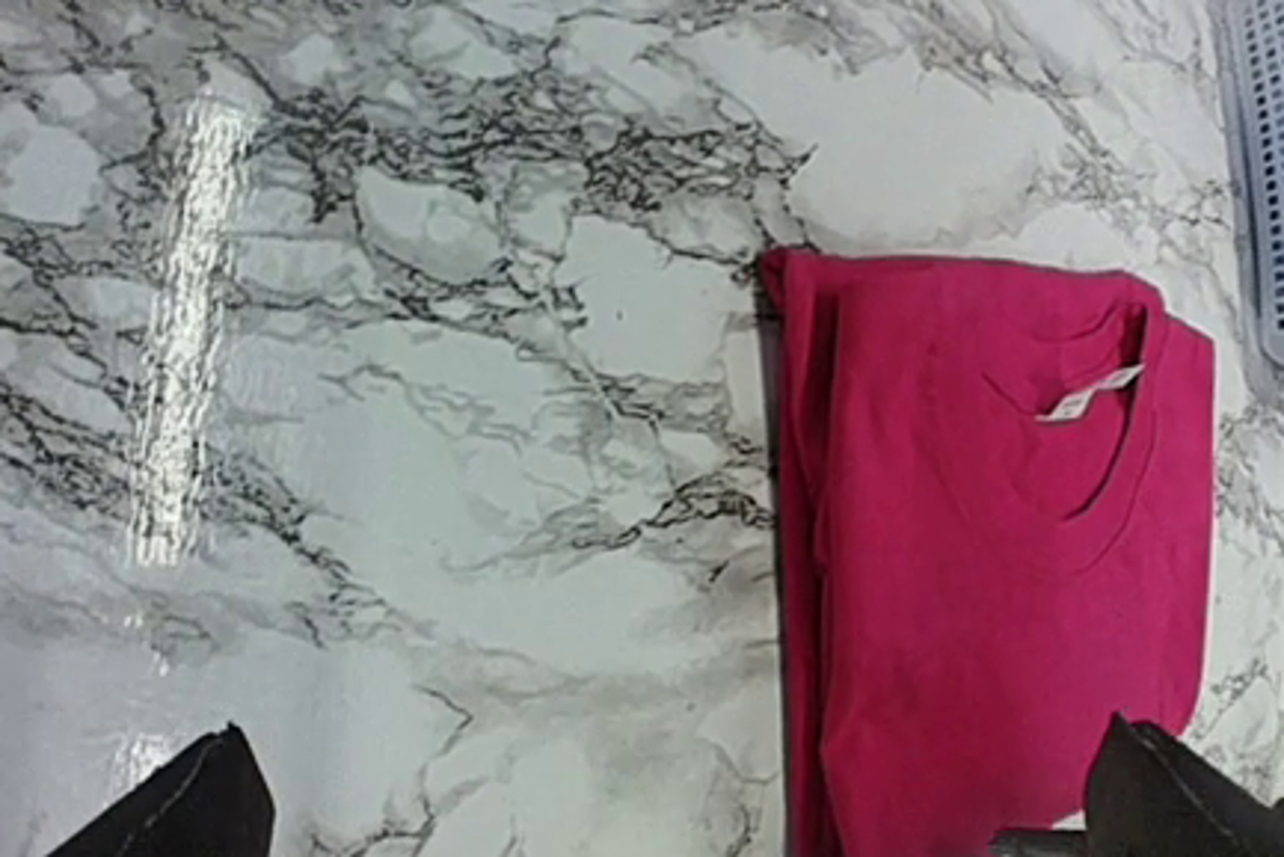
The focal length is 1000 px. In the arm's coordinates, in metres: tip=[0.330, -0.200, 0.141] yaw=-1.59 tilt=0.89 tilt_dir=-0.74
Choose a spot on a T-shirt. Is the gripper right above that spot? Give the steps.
T-shirt: at (994, 484)
Spot straight below the gripper: (287, 628)
Gap right in the image ≈ 0.232 m
Gap up in the image ≈ 0.026 m
Image right, in the arm's axes = (cos(yaw), sin(yaw)) = (cos(-1.59), sin(-1.59)) = (-0.019, -1.000)
Image up, in the arm's axes = (-sin(yaw), cos(yaw)) = (1.000, -0.019)
Move = gap right × image right + gap up × image up = 0.232 × (-0.019, -1.000) + 0.026 × (1.000, -0.019) = (0.022, -0.232) m
Target = tip + move = (0.330, -0.200) + (0.022, -0.232) = (0.352, -0.432) m
Distance to move = √(0.022² + (-0.232)²) = 0.233 m
Lined up (within 0.02 m)? 0.233 ≥ 0.02, so no
